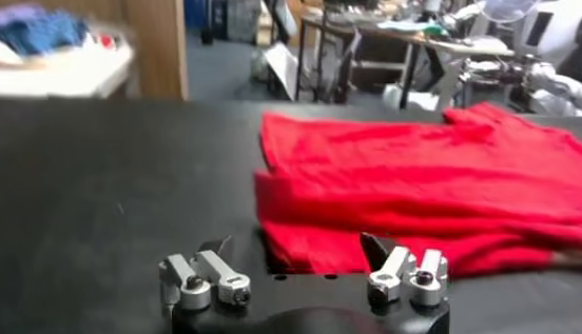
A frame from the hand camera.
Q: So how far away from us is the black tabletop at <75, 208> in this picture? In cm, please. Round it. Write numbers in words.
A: twenty-eight centimetres
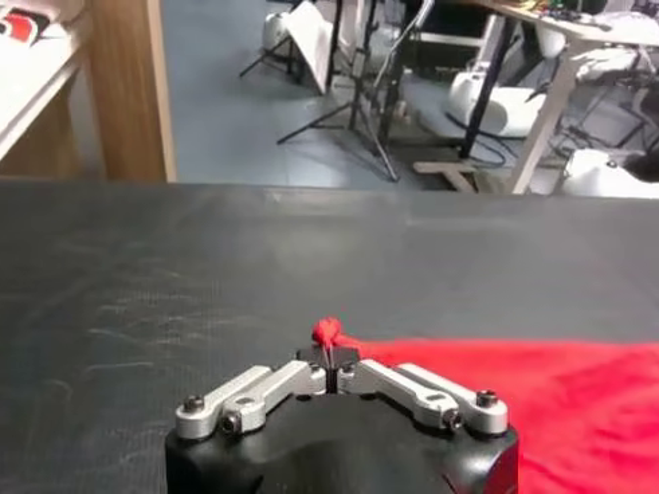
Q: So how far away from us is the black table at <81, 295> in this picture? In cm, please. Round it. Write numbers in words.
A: twenty-five centimetres
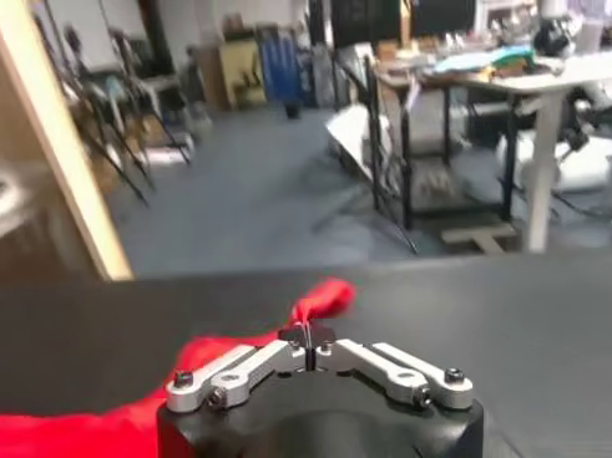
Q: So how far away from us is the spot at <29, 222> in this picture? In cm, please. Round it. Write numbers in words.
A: one hundred centimetres
